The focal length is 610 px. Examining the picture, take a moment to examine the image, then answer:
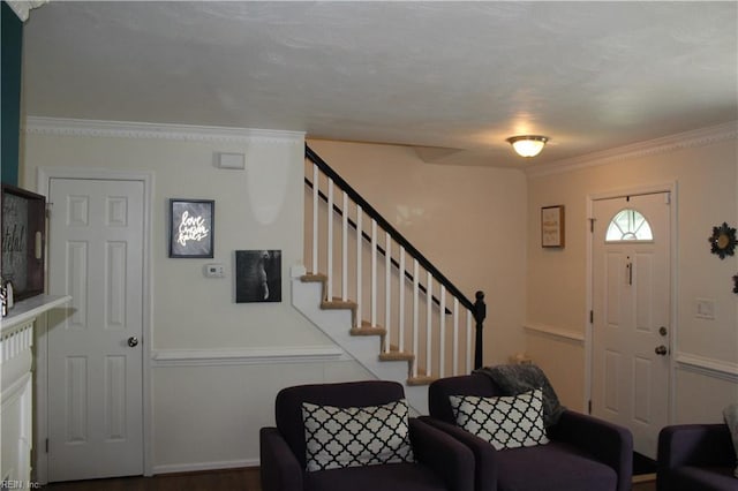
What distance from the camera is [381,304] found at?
5.57 m

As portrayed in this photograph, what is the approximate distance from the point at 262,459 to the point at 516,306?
3.73 m

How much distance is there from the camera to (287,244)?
4359 mm

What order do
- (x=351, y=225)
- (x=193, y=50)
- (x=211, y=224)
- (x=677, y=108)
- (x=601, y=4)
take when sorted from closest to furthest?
(x=601, y=4)
(x=193, y=50)
(x=677, y=108)
(x=211, y=224)
(x=351, y=225)

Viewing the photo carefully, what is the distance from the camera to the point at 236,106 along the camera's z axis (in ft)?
11.7

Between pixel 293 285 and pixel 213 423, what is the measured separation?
3.58 feet

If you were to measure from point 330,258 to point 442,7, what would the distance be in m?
2.45

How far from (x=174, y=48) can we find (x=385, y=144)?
2779mm

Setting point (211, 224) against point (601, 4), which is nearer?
point (601, 4)

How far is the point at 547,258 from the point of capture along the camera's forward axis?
231 inches

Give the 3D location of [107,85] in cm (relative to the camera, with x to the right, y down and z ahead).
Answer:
(-134, -82, 314)

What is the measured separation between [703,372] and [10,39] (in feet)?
14.2

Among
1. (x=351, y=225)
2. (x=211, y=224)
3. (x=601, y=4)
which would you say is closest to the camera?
(x=601, y=4)

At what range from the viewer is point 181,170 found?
4.20 meters

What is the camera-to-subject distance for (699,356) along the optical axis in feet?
13.7

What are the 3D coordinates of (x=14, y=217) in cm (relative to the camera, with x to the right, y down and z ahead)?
(-116, -9, 200)

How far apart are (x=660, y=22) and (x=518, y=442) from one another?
2.18 meters

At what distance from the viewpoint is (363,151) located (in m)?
5.64

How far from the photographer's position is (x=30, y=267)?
2.17 m

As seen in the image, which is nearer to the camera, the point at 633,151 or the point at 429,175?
the point at 633,151

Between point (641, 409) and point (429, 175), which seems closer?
point (641, 409)

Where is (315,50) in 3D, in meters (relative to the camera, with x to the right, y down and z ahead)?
(-0.22, -0.82, 2.55)

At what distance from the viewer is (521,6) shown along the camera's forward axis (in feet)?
6.84
